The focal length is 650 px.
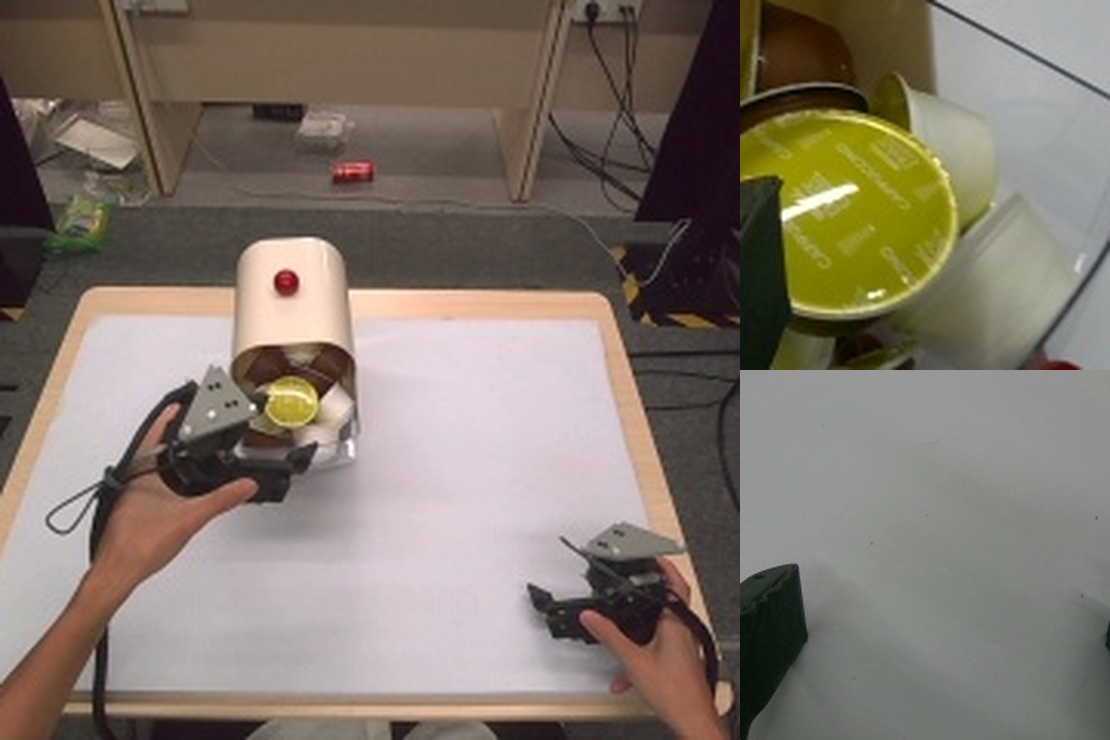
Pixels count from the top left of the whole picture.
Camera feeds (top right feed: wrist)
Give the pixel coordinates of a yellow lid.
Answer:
(852, 207)

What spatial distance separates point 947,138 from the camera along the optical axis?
169mm

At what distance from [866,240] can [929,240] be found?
13 millimetres

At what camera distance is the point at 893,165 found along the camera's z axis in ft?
0.47

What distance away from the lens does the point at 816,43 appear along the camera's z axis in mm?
193

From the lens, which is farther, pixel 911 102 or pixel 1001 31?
pixel 1001 31

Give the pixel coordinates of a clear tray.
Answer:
(1084, 171)

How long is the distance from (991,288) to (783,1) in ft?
0.39

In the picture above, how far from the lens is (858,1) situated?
7.80 inches

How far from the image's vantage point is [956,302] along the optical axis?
0.15 metres

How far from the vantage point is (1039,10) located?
456 millimetres

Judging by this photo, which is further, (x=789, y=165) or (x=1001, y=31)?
(x=1001, y=31)

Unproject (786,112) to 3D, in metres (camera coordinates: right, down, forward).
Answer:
(-0.035, -0.019, 0.165)

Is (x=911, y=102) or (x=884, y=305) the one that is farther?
(x=911, y=102)

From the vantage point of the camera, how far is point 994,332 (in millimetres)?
146

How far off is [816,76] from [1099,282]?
177 millimetres

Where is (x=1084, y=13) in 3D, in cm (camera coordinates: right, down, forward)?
(11.2, -12.0, 44.9)

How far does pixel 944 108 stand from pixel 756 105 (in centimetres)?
4.9

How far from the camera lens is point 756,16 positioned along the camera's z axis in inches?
7.32
